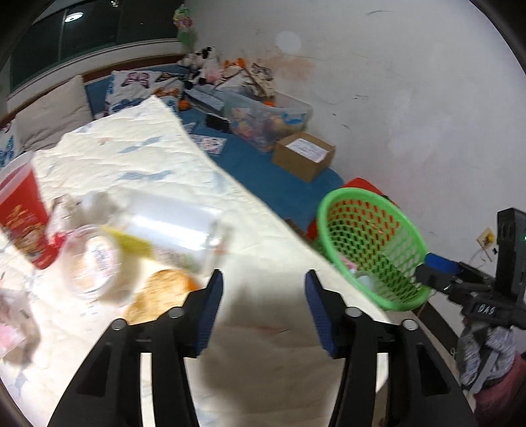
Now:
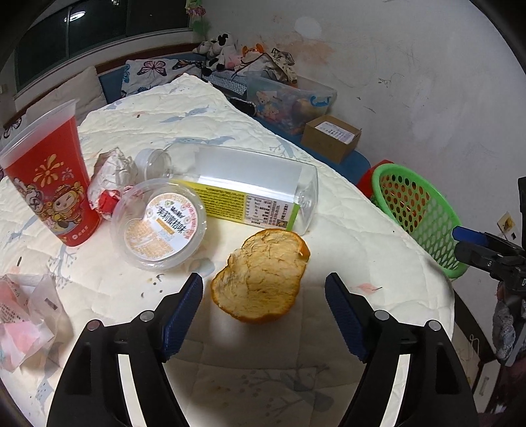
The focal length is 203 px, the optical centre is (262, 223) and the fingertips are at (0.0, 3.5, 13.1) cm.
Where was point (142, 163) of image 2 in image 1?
[87, 205]
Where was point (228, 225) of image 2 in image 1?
[146, 263]
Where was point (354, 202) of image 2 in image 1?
[277, 240]
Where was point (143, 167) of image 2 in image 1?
[87, 209]
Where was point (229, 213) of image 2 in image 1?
[147, 254]
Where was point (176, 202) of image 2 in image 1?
[103, 245]
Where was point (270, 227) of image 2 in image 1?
[171, 268]
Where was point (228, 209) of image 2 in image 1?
[145, 250]
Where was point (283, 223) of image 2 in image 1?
[187, 265]
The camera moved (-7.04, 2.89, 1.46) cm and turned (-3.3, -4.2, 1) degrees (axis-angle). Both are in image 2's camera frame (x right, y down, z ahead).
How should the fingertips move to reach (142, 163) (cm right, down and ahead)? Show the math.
Same point in image 1: (87, 205)
Lens distortion: too large to triangulate
Depth by eye ≈ 14.9 cm
Right of the camera ≈ -10.5 cm
Down from the camera ≈ -5.2 cm
From the fingertips = (right, down, depth) - fingertips = (-10.5, -5.2, 14.9) - (0.0, 3.5, 13.1) = (-10.5, -8.7, 1.8) cm
Between the fingers? no
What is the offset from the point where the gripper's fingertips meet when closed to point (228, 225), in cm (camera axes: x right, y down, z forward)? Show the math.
Same point in image 1: (146, 263)
Lens distortion: too large to triangulate
Depth by eye ≈ 16.9 cm
Right of the camera = (x - centre x) × depth / focal length = (228 - 262) × 16.9 / 203 = -2.8 cm
Down from the camera = (y - centre y) × depth / focal length = (225 - 223) × 16.9 / 203 = 0.2 cm
From the fingertips = (right, down, depth) - fingertips = (-2.8, 0.2, 16.9) - (0.0, 3.5, 13.1) = (-2.8, -3.3, 3.8) cm
Between the fingers? no
